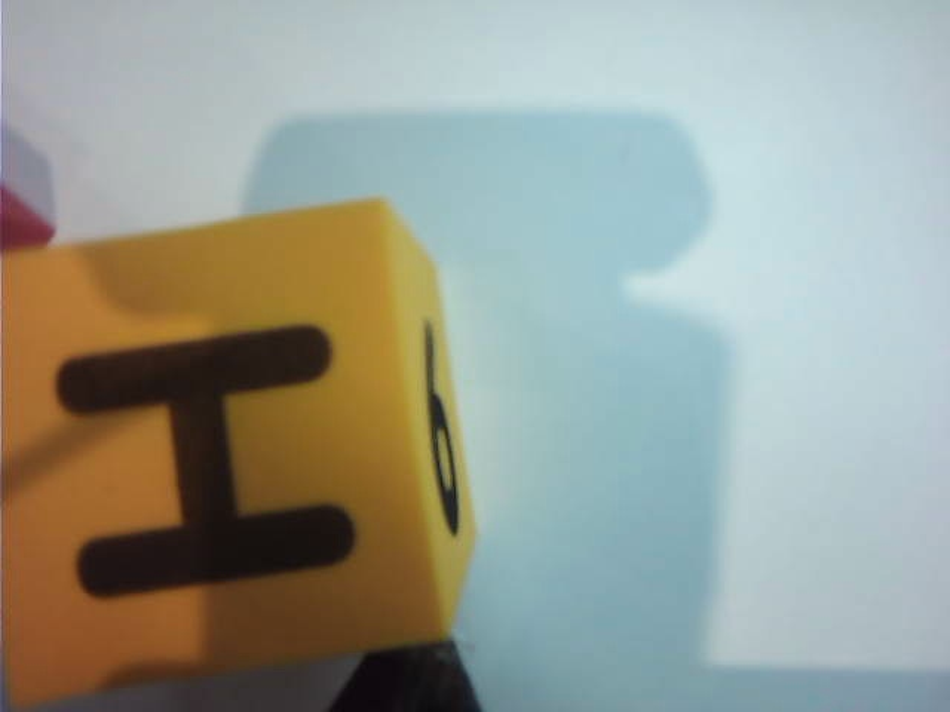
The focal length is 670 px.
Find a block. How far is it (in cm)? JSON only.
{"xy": [235, 478], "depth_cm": 7.6}
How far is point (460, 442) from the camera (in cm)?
11.7
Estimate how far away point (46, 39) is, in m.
0.13
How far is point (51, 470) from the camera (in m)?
0.08
